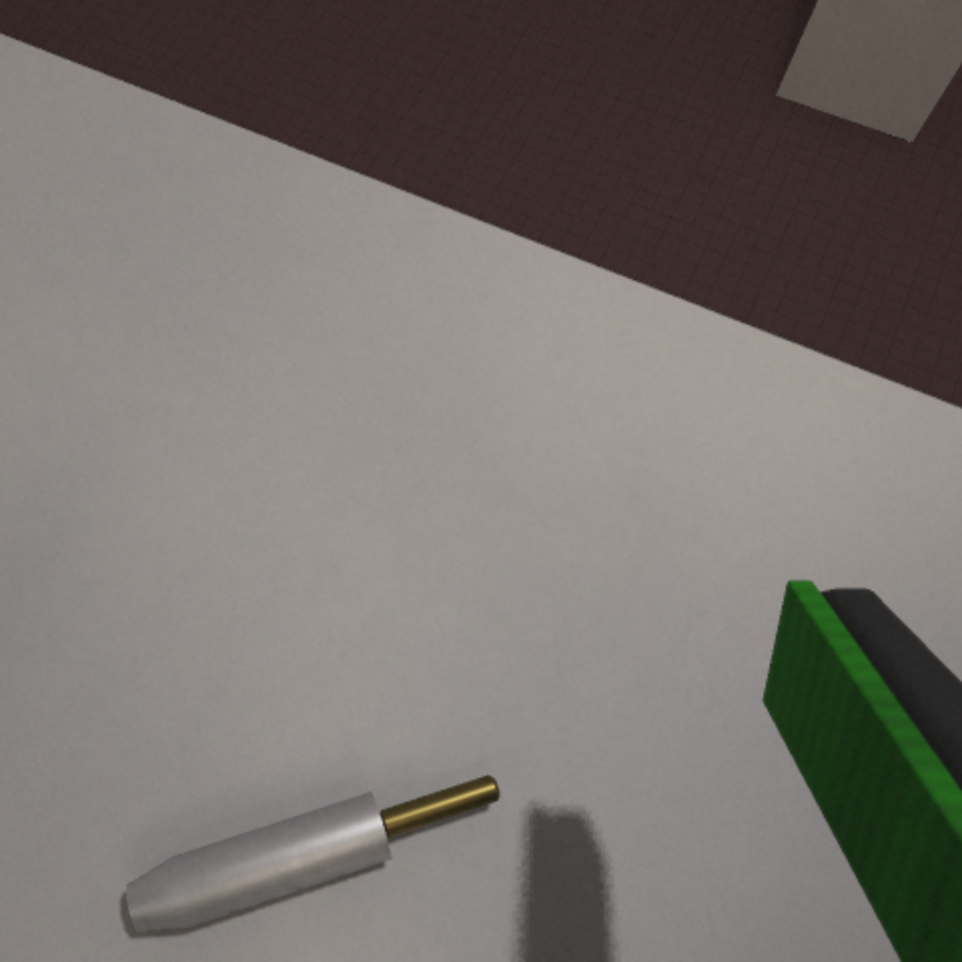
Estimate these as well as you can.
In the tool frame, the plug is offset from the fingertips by 0.01 m left, 0.05 m down and 0.02 m forward.
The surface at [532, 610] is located 0.08 m from the end effector's fingertips.
